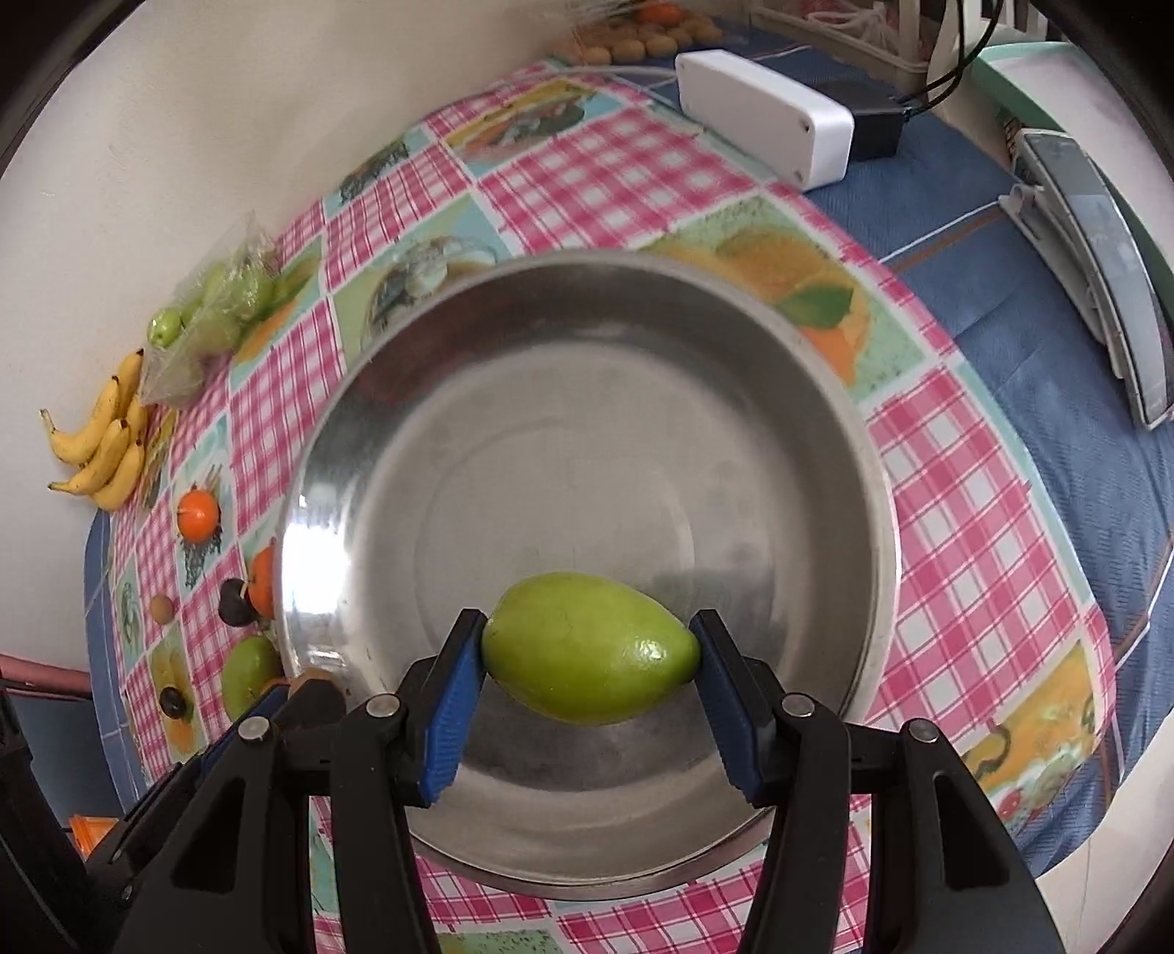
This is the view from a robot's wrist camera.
Query: Of the two, the green mango-shaped fruit at [585, 650] and the steel bowl, which one is farther back?
A. the steel bowl B. the green mango-shaped fruit
Result: A.
Query: Do you know how wide the green mango-shaped fruit at [585, 650] is?
A. 10.0 cm B. 2.1 cm C. 4.6 cm
Result: C.
